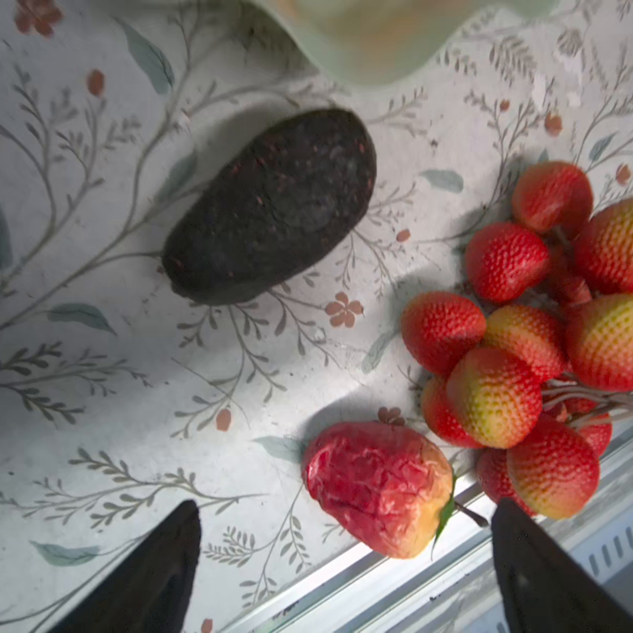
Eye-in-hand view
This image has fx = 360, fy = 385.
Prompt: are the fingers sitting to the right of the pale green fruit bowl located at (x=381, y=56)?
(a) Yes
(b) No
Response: (b)

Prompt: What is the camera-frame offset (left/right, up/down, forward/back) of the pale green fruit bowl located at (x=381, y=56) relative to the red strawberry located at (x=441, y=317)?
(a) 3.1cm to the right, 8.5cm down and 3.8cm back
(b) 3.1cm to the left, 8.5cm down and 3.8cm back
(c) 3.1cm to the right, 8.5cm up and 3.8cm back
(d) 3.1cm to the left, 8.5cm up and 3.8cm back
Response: (d)

